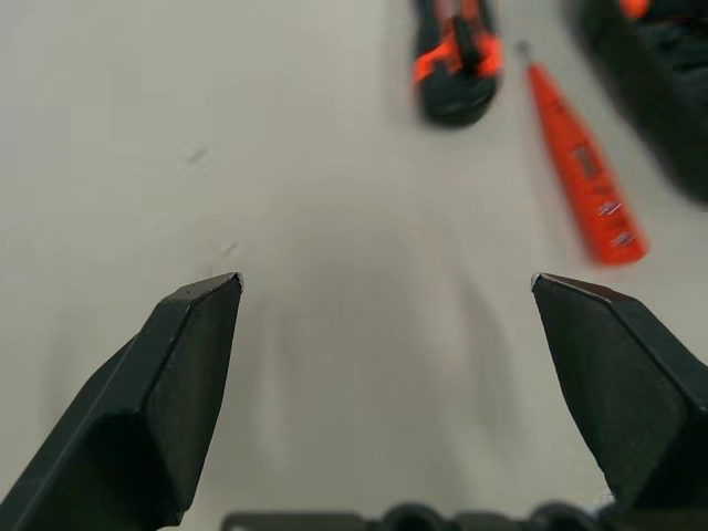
The depth gap between the surface at x=550, y=324 and the farther surface at x=604, y=174 is 69 mm.
The depth gap between the surface at x=129, y=370 and the farther knife at x=456, y=56 is 121 mm.
The depth gap between the surface at x=406, y=343 and the farther surface at x=476, y=27 is 40 mm.
The camera is separated from the surface at x=680, y=172 by 173 mm.
